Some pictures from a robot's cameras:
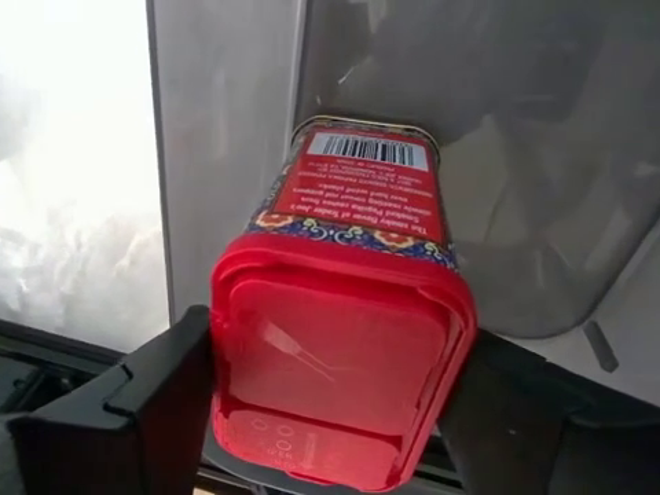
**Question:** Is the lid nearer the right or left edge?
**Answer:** left

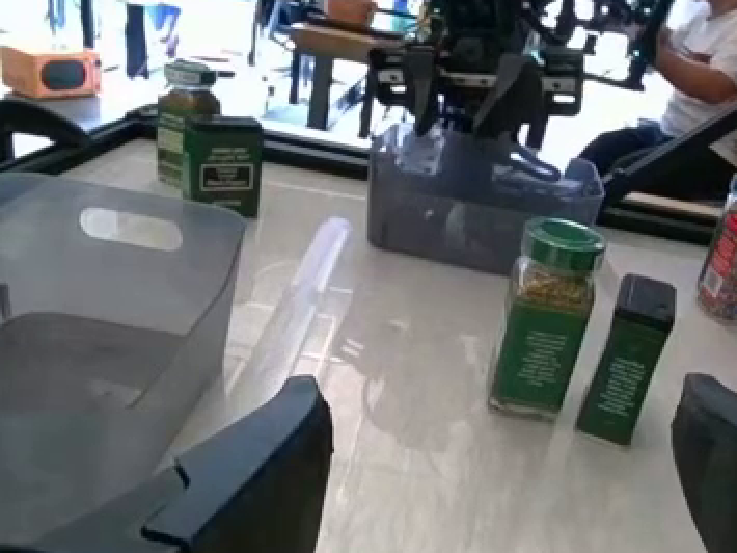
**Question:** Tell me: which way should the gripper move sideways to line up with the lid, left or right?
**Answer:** right

